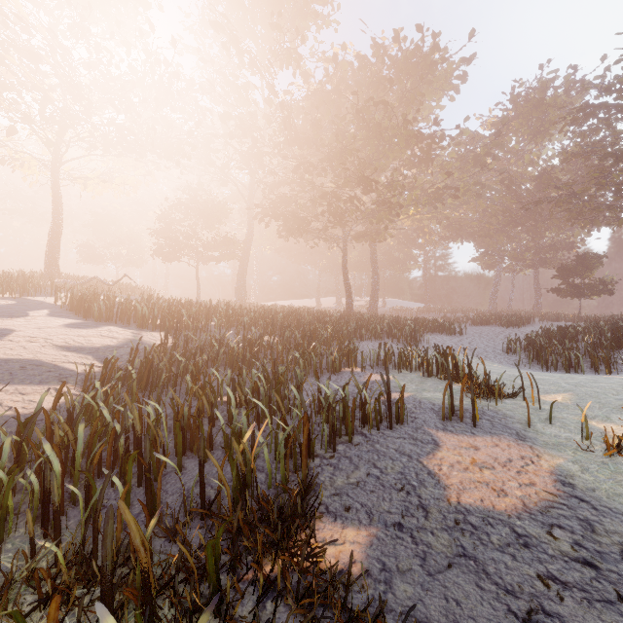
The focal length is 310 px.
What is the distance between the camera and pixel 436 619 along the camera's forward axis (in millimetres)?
2588

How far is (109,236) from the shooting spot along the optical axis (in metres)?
50.3

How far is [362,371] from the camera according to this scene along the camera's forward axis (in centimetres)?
1227

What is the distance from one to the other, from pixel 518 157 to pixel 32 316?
59.7 metres

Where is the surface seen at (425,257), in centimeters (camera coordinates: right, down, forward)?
(2258, -1067, 6150)

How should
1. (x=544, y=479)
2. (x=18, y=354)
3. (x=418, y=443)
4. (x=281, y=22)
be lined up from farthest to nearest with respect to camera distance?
(x=281, y=22), (x=18, y=354), (x=418, y=443), (x=544, y=479)

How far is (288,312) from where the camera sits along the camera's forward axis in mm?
23375

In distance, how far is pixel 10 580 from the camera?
9.43 ft

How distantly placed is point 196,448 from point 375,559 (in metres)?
3.69

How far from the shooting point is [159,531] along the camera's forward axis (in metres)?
3.75

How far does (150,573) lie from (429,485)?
362cm

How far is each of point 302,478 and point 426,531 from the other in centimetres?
176

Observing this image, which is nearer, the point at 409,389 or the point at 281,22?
the point at 409,389

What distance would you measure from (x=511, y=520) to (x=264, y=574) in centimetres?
296

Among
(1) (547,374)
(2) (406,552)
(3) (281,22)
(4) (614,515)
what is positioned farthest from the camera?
(3) (281,22)

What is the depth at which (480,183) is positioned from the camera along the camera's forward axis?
36281 millimetres

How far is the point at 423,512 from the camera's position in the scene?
3.92 m

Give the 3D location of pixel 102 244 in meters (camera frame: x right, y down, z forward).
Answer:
(-33.83, -10.80, 50.47)

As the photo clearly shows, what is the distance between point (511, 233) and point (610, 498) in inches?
2268

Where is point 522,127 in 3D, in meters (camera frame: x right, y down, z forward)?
(30.26, -26.48, 44.72)

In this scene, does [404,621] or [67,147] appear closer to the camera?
[404,621]

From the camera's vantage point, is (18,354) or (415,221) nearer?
(18,354)

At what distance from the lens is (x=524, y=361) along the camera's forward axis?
16781 millimetres
